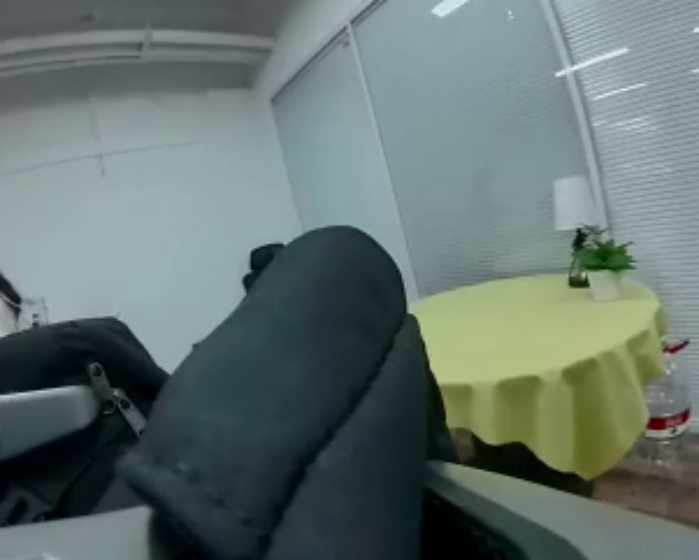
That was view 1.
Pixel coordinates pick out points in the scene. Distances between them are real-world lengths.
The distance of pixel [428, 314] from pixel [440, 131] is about 0.96 m.
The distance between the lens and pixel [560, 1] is 1.02 m.
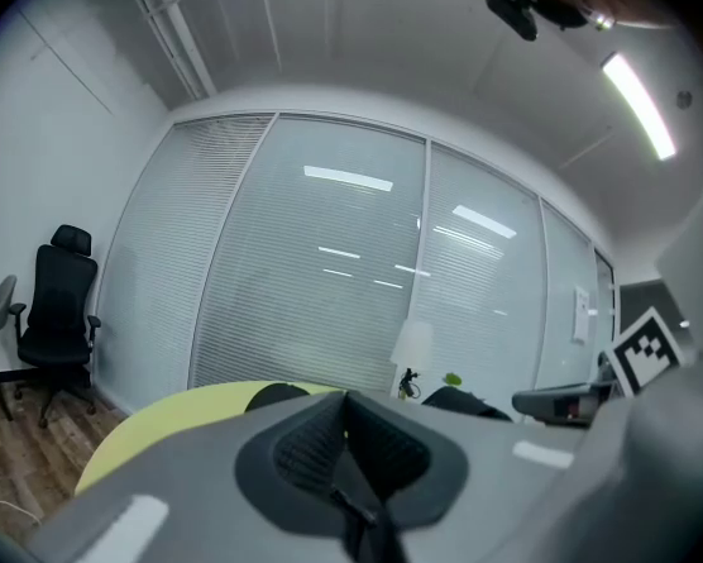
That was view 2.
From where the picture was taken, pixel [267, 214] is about 0.97 m away.
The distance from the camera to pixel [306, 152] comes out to 1.07 m.
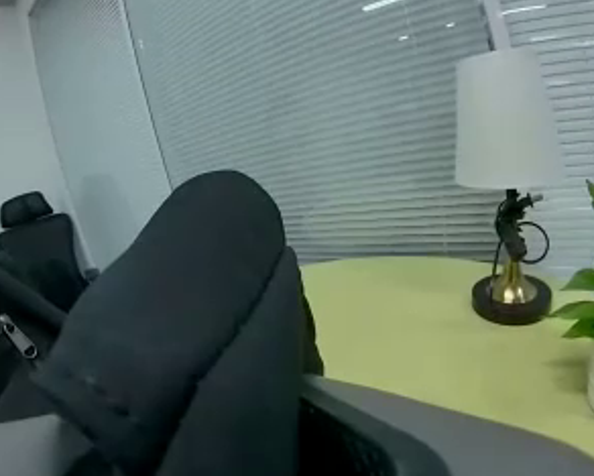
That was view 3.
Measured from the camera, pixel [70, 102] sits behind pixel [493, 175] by 0.93 m.
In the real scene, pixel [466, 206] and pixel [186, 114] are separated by 0.87 m, point to point.
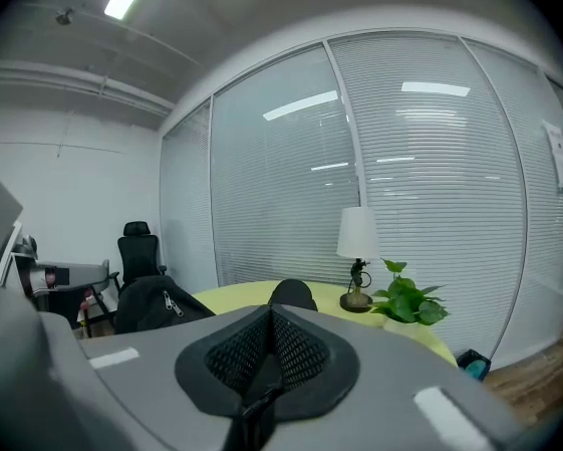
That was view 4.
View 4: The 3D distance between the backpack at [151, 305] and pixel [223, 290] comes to 0.60 m.
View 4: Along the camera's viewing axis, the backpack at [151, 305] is 0.19 m out.
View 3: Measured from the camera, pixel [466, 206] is 0.64 m away.
